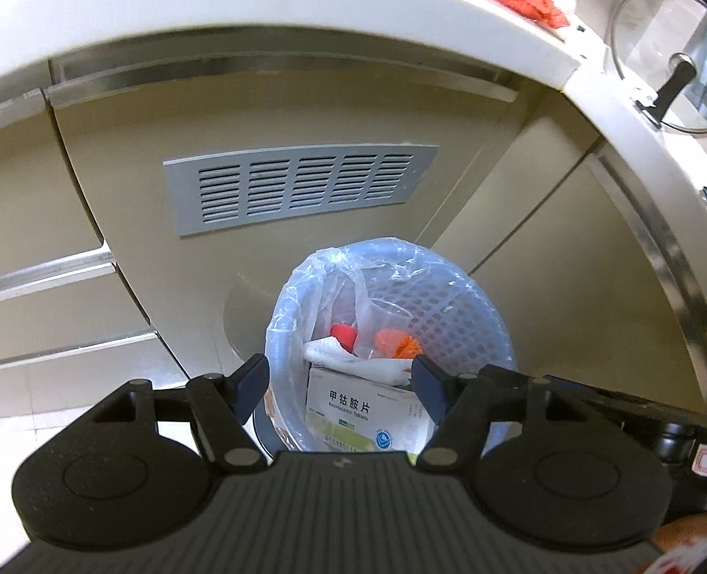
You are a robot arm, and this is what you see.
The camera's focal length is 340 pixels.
Estimate depth: pixel (x=298, y=135). (Unit: centimeters)
21.3 cm.
Tell me the distance from the viewpoint to pixel (x=538, y=41). (Unit: centimeters)
16.4 cm.
What distance separates pixel (x=298, y=135) from the grey vent grille at (x=301, y=186), in centimeters?
5.3 cm.
Distance of the grey vent grille at (x=301, y=186) from the lens, in centimeters?
26.1 cm.
Camera-to-pixel (x=209, y=79) range, in centimeters?
14.6 cm.
I'd like the distance from the camera to pixel (x=362, y=12). (Unit: centimeters)
12.4 cm.
Using depth, how far is pixel (x=516, y=417) from pixel (x=538, y=41), in centimeters?
23.9 cm.
